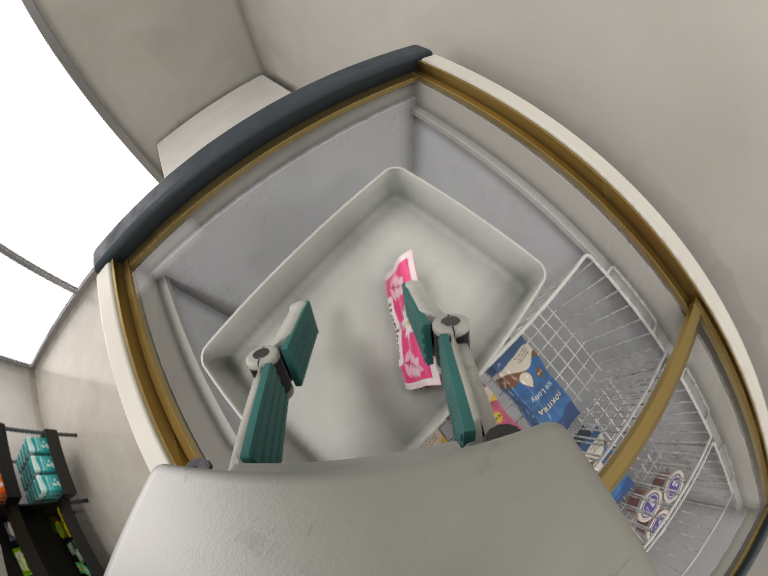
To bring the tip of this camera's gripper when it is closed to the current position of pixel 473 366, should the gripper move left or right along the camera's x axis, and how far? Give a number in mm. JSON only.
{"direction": "right", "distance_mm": 49}

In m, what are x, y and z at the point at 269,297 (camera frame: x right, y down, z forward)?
(-0.104, 0.009, 0.248)

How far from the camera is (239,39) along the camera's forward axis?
3.350 feet

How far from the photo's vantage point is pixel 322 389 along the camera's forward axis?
24.2 centimetres

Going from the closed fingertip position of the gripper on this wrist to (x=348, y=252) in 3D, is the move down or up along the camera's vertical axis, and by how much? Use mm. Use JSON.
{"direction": "up", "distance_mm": 55}

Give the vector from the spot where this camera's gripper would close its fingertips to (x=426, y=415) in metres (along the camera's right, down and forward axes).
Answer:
(0.051, 0.089, 0.057)

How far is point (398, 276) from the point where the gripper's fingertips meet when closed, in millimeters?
77

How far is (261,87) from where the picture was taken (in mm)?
1201

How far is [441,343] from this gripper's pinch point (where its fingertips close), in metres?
0.068

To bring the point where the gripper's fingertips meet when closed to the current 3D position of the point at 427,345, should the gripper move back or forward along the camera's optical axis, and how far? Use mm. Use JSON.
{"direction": "back", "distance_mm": 37}

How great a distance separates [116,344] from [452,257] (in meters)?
0.409

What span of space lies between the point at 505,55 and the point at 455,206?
1.207 ft

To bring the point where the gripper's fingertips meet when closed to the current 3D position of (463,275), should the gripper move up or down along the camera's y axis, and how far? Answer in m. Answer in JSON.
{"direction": "up", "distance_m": 0.032}

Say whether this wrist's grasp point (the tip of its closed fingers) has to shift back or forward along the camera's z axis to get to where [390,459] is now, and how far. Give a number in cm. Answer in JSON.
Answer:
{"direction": "back", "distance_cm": 11.7}

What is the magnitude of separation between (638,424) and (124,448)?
1.936 metres

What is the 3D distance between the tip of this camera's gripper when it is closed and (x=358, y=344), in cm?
9.0

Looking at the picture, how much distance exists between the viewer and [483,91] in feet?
1.173

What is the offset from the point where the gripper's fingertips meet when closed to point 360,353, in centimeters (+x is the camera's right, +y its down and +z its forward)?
(-0.6, 3.8, 8.1)

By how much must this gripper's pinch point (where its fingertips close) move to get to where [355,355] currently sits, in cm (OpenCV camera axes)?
(-1.0, 4.0, 8.1)

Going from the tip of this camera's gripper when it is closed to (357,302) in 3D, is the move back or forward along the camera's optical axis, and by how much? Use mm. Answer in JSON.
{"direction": "forward", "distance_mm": 98}
